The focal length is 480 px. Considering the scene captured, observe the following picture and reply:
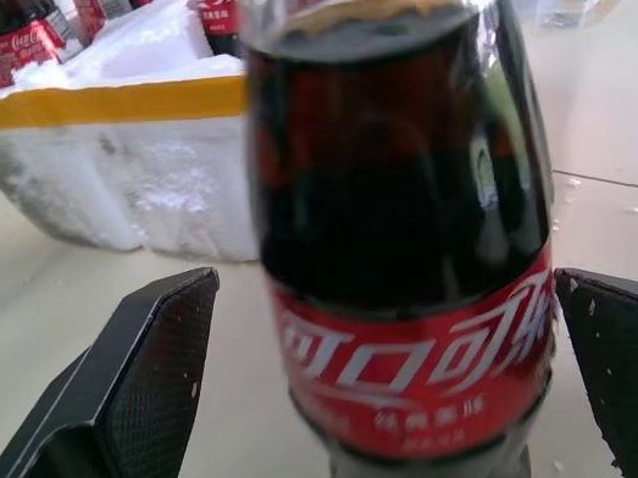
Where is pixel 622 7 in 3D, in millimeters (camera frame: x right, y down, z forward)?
(255, -194, 410)

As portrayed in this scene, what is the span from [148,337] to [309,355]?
0.027 m

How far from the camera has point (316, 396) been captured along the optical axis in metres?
0.083

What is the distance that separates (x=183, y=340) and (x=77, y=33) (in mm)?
286

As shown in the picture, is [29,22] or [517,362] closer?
[517,362]

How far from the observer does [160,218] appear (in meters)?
0.234

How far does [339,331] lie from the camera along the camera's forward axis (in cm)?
7.3

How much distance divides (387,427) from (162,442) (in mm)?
36

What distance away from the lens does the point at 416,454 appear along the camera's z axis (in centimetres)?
8.0

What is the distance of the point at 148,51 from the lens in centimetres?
25.9

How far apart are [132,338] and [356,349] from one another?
3.3cm

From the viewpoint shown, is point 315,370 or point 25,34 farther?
point 25,34

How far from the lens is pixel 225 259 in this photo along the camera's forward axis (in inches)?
9.58

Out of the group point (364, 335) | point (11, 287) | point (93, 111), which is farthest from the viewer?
point (11, 287)

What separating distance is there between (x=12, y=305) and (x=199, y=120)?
0.177 meters

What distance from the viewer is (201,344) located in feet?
0.290

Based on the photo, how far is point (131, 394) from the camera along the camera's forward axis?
0.062m

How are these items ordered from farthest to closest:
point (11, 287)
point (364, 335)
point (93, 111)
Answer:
point (11, 287)
point (93, 111)
point (364, 335)

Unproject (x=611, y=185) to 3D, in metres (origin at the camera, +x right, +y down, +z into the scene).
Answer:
(0.150, -0.027, 0.246)

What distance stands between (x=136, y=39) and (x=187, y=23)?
2.9cm

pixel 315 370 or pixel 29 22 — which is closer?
pixel 315 370

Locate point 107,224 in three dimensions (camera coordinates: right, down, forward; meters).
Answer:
(-0.112, -0.007, 0.253)

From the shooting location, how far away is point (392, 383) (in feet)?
0.243
